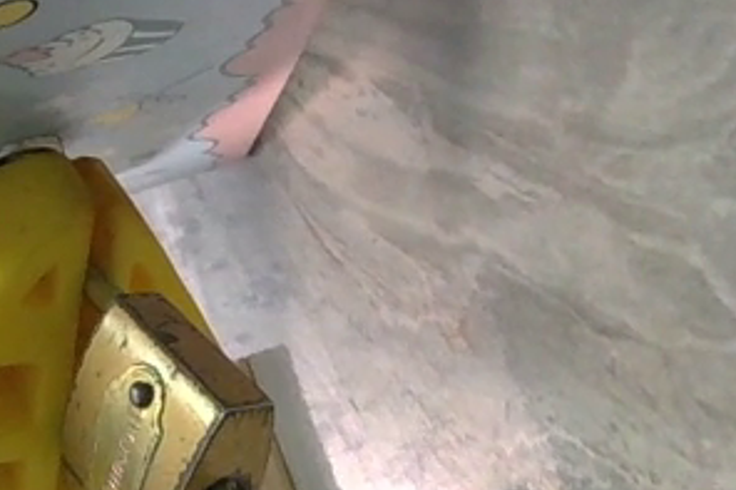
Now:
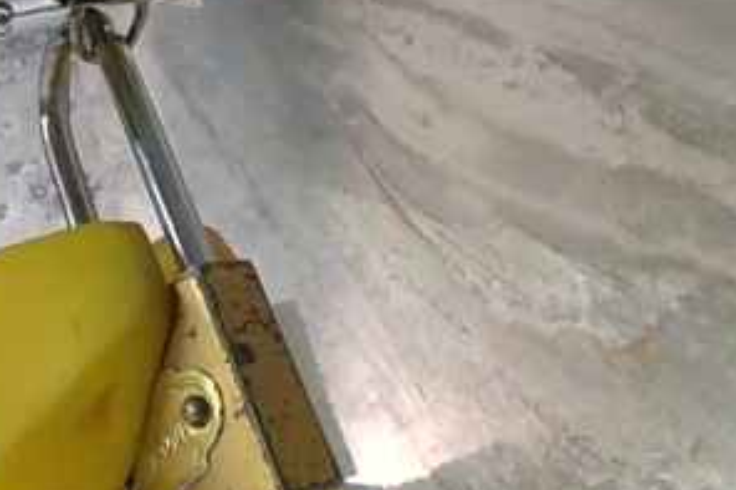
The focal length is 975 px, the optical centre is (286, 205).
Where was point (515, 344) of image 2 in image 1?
[399, 344]
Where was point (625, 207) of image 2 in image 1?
[435, 206]
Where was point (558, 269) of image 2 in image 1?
[410, 269]
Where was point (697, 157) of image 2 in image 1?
[463, 155]
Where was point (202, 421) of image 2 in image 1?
moved
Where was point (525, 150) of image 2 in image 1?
[377, 168]
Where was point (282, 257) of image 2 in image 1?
[256, 298]
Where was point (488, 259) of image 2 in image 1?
[373, 270]
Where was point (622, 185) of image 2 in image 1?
[431, 187]
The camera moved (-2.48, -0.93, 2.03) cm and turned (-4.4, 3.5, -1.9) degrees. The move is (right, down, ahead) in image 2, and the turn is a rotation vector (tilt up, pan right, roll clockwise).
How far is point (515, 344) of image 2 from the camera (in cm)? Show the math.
Match in image 1: (399, 344)
Lens distortion: small
Corrected for the turn = (399, 344) rotated by (4.4, -3.5, 1.9) degrees = (335, 270)
Parallax in x = 335 - 515 = -180 px
Pixels from centre = 335 - 286 = 49 px
Depth = (focal length × move right - pixels from centre × move ahead) / parallax = (975 × (-2.48) - 49 × 2.03) / (-180) = (-2418 - 99.47) / (-180) = -2517.47 / (-180) = 14.0 cm
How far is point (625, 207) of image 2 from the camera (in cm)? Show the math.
Match in image 1: (435, 206)
Lens distortion: small
Corrected for the turn = (435, 206) rotated by (4.4, -3.5, 1.9) degrees = (376, 135)
Parallax in x = 376 - 625 = -249 px
Pixels from centre = 376 - 286 = 90 px
Depth = (focal length × move right - pixels from centre × move ahead) / parallax = (975 × (-2.48) - 90 × 2.03) / (-249) = (-2418 - 182.7) / (-249) = -2600.7 / (-249) = 10.4 cm
